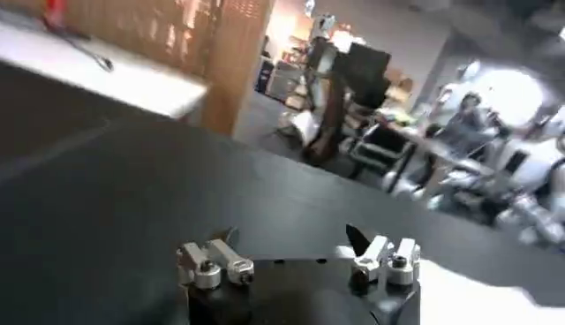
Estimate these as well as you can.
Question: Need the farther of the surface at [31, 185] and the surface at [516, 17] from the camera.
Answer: The surface at [516, 17]

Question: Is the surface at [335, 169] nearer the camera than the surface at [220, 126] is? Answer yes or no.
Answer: No

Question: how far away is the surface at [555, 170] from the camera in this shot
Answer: ~180 cm

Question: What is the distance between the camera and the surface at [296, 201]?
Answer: ~44 cm

